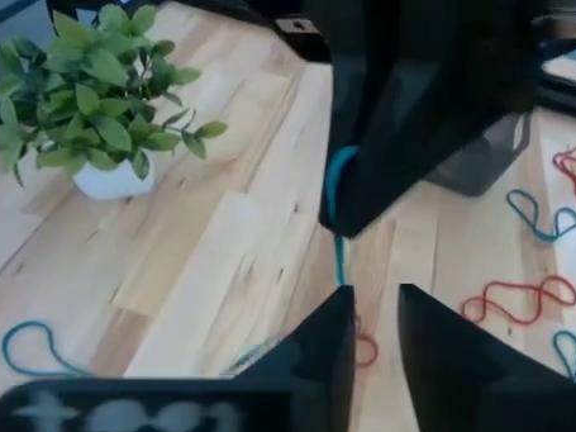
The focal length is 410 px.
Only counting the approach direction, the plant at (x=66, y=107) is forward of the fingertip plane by 0.193 m.
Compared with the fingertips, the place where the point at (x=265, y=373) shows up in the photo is lower.
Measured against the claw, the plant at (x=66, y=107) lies left.
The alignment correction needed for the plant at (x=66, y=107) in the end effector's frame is 0.200 m to the left and 0.041 m up.
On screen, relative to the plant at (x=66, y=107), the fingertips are lower.
